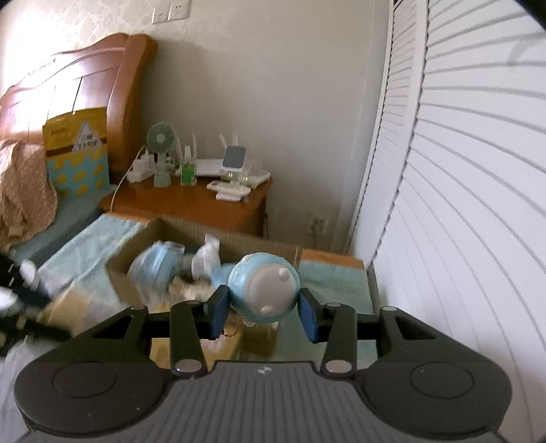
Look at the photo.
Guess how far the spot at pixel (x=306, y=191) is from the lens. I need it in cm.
95.8 centimeters
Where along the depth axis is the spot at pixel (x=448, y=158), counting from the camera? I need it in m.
0.218 meters
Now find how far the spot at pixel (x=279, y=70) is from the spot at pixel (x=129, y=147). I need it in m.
0.609 meters
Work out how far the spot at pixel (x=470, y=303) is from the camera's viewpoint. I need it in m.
0.148 meters
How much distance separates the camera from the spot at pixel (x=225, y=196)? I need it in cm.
73.8 centimeters
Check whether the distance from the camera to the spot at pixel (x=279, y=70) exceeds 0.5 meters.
yes
